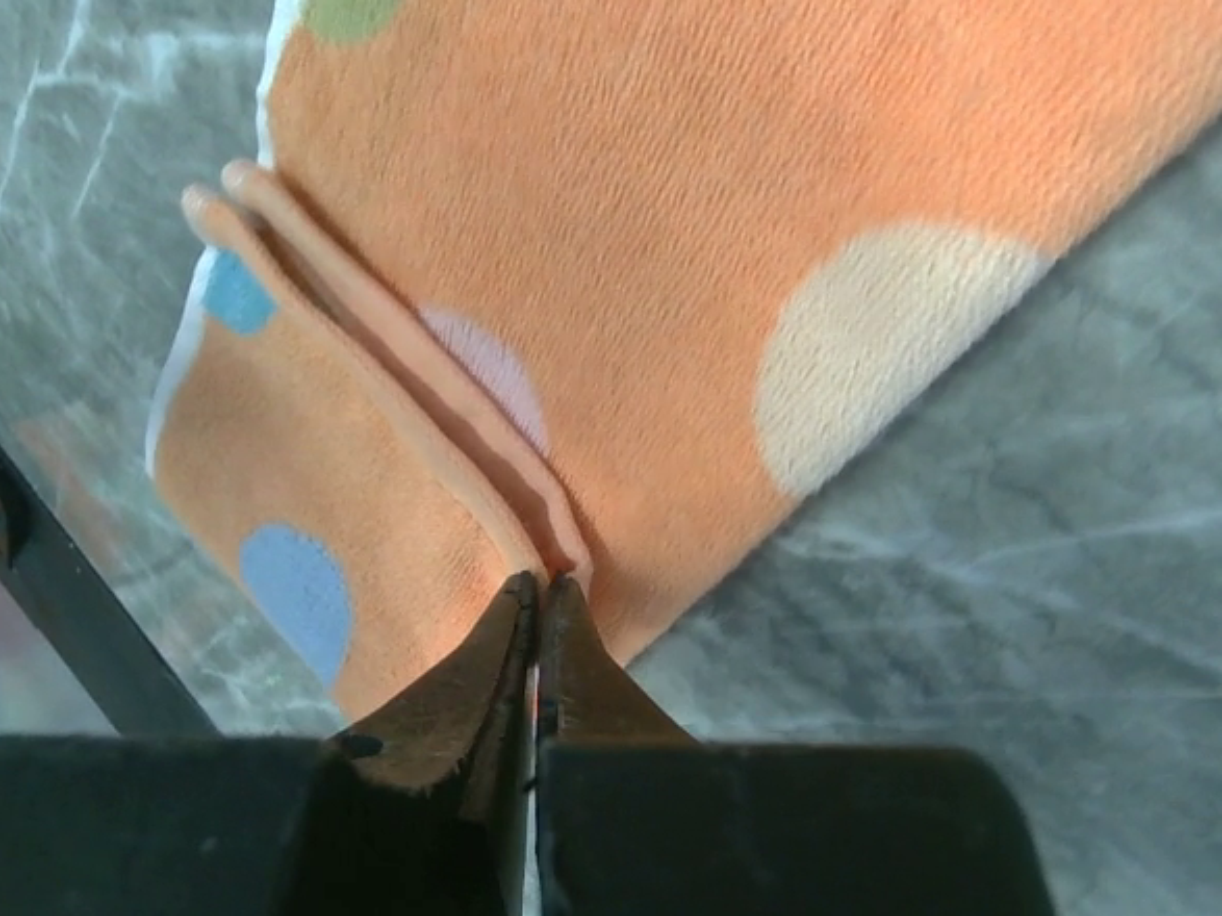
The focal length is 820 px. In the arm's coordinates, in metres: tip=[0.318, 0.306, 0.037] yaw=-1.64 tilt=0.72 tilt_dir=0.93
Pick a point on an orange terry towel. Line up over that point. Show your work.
Orange terry towel: at (567, 282)
Where the gripper would land: (610, 544)
Offset right in the image: about -0.003 m
Offset up in the image: about 0.055 m
Image right, in the arm's axes = (cos(yaw), sin(yaw)) = (cos(-1.64), sin(-1.64)) = (-0.069, -0.998)
Image up, in the arm's axes = (-sin(yaw), cos(yaw)) = (0.998, -0.069)
Move = offset right * image right + offset up * image up = -0.003 * (-0.069, -0.998) + 0.055 * (0.998, -0.069) = (0.055, -0.001) m
Goal = tip + move = (0.318, 0.306) + (0.055, -0.001) = (0.373, 0.305) m
Distance to move = sqrt(0.055^2 + (-0.001)^2) = 0.055 m
Already lined up (within 0.02 m)? 0.055 >= 0.02, so no
